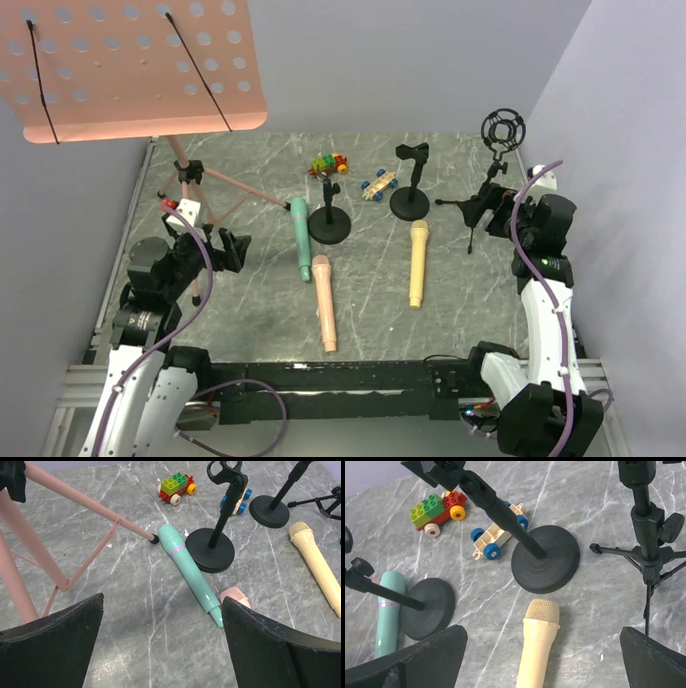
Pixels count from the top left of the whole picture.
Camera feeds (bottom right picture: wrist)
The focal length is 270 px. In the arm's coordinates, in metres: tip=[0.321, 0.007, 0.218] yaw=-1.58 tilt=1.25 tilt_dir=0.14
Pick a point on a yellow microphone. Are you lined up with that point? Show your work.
Yellow microphone: at (532, 679)
Spot straight below the gripper: (616, 667)
Gap right in the picture ≈ -0.097 m
Gap up in the picture ≈ -0.015 m
Picture right, in the arm's axes = (cos(yaw), sin(yaw)) = (cos(-1.58), sin(-1.58)) = (-0.009, -1.000)
Picture up, in the arm's axes = (-sin(yaw), cos(yaw)) = (1.000, -0.009)
Move = gap right · picture right + gap up · picture up = -0.097 · (-0.009, -1.000) + (-0.015) · (1.000, -0.009) = (-0.014, 0.097) m
Target = tip + move = (0.321, 0.007) + (-0.014, 0.097) = (0.307, 0.104) m
Distance to move = √((-0.014)² + 0.097²) = 0.098 m
Lined up (within 0.02 m)? 0.098 ≥ 0.02, so no
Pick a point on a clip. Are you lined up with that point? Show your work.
Clip: at (438, 461)
Spot straight below the gripper: (616, 667)
Gap right in the picture ≈ -0.088 m
Gap up in the picture ≈ 0.145 m
Picture right, in the arm's axes = (cos(yaw), sin(yaw)) = (cos(-1.58), sin(-1.58)) = (-0.009, -1.000)
Picture up, in the arm's axes = (-sin(yaw), cos(yaw)) = (1.000, -0.009)
Move = gap right · picture right + gap up · picture up = -0.088 · (-0.009, -1.000) + 0.145 · (1.000, -0.009) = (0.146, 0.087) m
Target = tip + move = (0.321, 0.007) + (0.146, 0.087) = (0.467, 0.094) m
Distance to move = √(0.146² + 0.087²) = 0.170 m
Lined up (within 0.02 m)? 0.170 ≥ 0.02, so no
